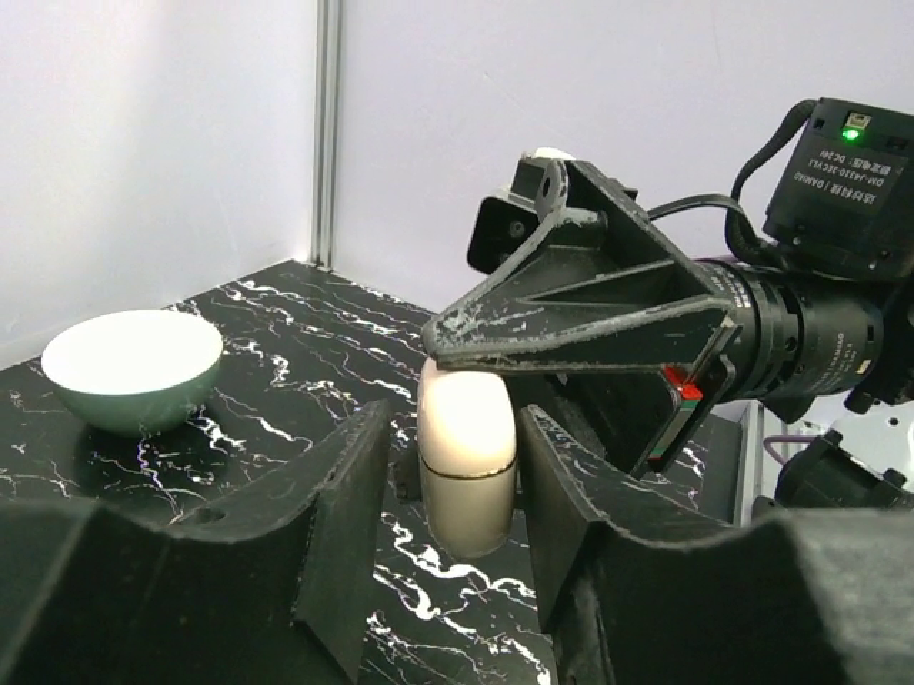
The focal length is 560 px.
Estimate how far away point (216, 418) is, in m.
0.575
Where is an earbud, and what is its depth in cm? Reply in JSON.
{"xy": [467, 435], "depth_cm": 12.0}
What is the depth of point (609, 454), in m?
0.195
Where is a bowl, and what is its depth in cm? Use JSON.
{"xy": [137, 370], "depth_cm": 57.2}
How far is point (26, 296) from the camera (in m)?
0.592
